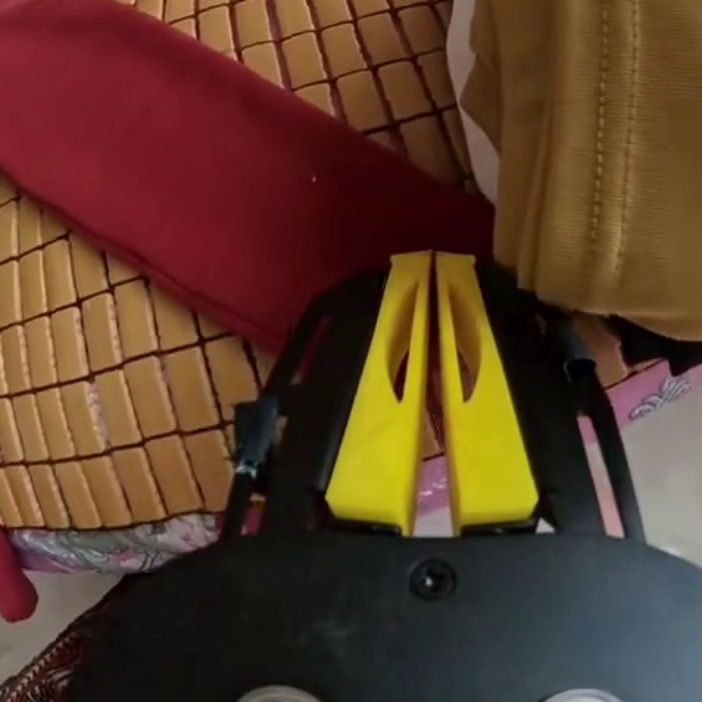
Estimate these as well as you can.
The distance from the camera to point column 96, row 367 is 9.5 in.
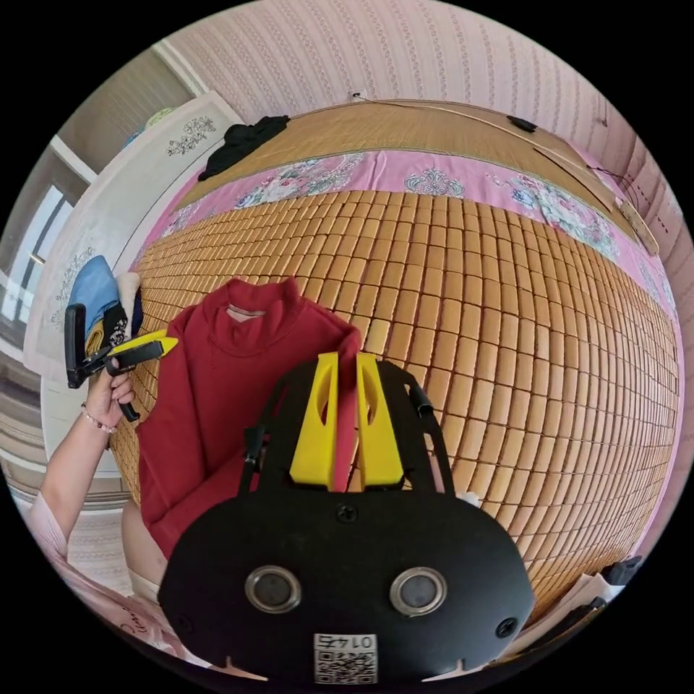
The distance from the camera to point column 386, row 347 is 8.8 in.
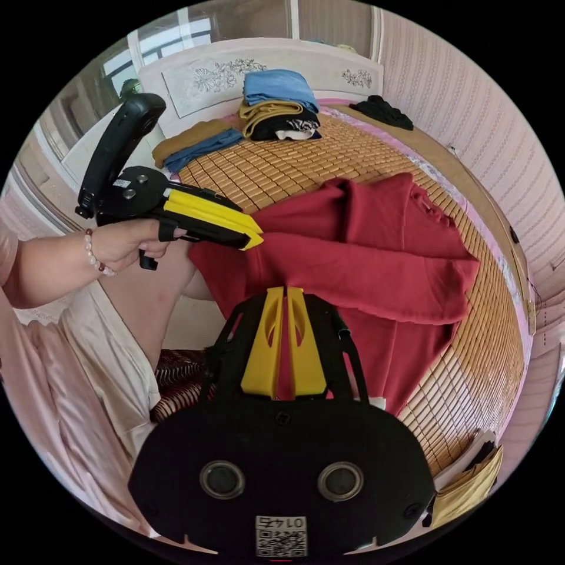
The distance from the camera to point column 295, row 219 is 12.6 in.
